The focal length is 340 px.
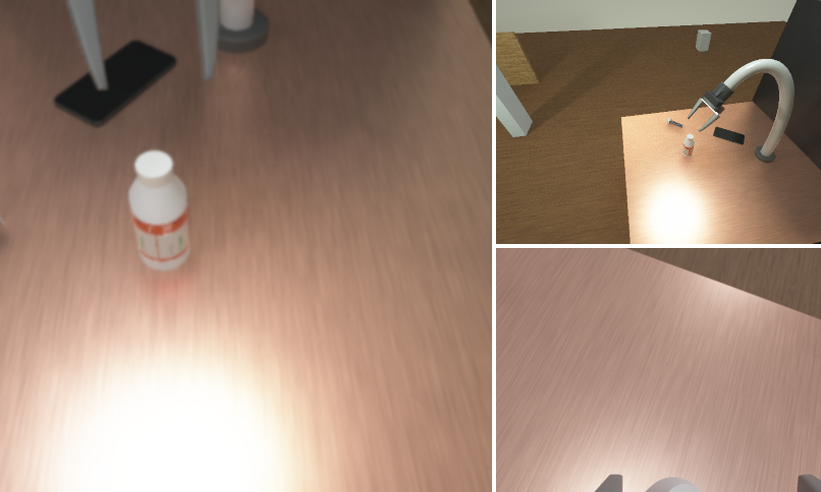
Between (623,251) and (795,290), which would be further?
(795,290)

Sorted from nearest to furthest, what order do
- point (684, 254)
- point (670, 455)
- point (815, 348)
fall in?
point (670, 455) < point (815, 348) < point (684, 254)

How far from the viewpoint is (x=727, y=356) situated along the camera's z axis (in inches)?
15.97

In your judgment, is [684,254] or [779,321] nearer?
[779,321]

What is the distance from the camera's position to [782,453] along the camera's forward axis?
36.2 centimetres

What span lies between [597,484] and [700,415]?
0.419 ft

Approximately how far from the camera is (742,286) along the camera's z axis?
131.6 cm

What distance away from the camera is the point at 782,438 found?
369 millimetres

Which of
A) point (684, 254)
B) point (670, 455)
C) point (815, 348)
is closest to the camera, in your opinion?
point (670, 455)

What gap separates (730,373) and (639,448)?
13.9 cm

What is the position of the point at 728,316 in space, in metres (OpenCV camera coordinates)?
(0.089, -0.067, 0.432)

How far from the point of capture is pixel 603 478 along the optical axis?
1.056 feet

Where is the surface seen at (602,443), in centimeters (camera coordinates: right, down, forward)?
(-5.6, 7.3, 33.7)

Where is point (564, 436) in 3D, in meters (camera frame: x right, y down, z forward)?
(-0.093, 0.066, 0.334)

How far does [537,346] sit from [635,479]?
0.178 meters

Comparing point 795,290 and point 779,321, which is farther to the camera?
point 795,290

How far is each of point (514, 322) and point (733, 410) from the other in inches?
10.45

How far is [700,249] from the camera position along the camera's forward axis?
4.501 feet

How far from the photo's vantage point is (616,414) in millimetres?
352

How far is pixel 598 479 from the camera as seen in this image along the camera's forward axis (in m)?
0.321

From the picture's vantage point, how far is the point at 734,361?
0.404 m

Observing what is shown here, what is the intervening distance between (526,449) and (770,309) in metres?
0.340

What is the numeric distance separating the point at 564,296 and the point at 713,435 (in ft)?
0.780
